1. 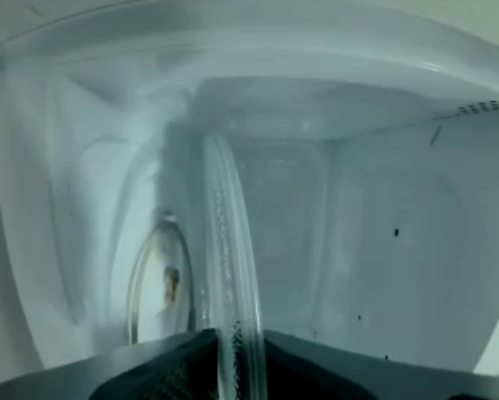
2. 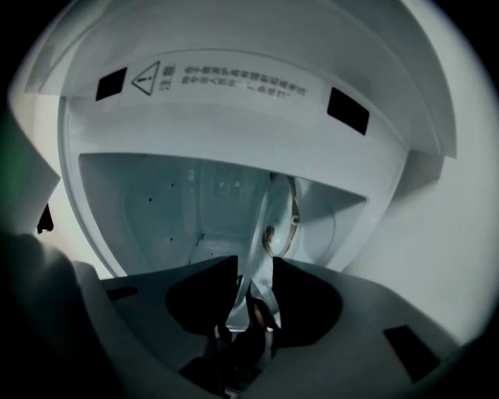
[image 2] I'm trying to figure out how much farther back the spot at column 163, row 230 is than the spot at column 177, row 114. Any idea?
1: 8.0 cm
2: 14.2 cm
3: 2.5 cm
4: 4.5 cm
2
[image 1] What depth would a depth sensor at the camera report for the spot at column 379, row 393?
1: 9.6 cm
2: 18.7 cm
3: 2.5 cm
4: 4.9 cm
4
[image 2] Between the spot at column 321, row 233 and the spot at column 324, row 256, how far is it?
2.2 cm
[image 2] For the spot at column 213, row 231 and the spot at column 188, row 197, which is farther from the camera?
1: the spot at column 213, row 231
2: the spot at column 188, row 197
1
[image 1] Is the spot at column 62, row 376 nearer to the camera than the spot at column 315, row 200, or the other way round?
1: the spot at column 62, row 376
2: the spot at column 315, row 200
1
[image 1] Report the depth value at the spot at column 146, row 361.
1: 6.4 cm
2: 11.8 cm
1
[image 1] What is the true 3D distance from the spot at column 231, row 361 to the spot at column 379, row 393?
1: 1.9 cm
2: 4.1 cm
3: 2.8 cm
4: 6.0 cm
4
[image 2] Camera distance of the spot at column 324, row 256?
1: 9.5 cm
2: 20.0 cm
1
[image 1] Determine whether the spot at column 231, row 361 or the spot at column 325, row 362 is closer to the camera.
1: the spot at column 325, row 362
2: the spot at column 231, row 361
1
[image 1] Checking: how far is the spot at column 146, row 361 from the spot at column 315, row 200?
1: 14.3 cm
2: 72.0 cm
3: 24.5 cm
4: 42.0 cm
3
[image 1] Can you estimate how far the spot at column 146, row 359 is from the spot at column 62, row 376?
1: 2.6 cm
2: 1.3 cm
1
